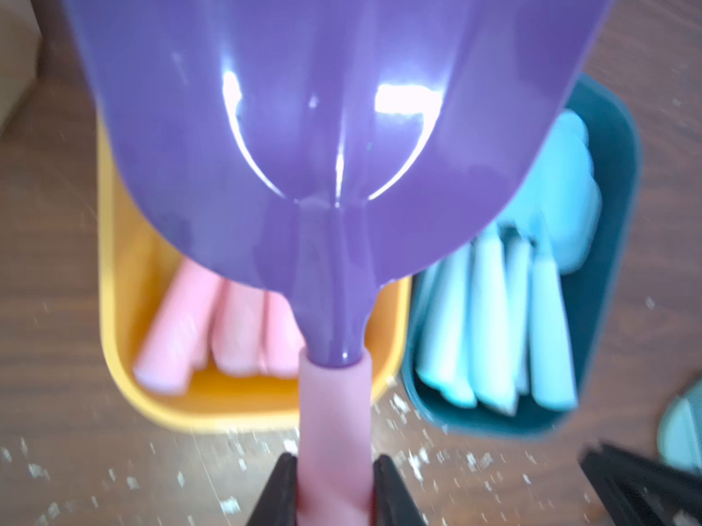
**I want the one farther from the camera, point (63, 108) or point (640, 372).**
Point (640, 372)

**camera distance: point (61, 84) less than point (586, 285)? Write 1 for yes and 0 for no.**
1

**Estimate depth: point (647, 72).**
About 35.1 cm

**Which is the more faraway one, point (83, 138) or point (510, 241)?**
Point (510, 241)

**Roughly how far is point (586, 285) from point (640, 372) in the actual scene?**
About 21.2 cm

